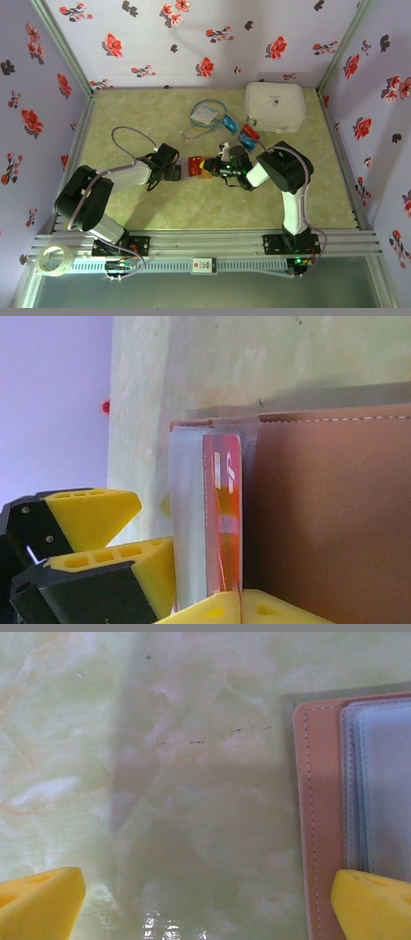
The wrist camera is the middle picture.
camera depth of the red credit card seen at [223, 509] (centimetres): 11.5
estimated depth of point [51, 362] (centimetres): 61.5
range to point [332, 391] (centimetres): 9.2
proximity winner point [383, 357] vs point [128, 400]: point [383, 357]
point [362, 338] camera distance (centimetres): 8.2
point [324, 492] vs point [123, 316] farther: point [123, 316]
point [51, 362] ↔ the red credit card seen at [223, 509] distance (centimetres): 58.9
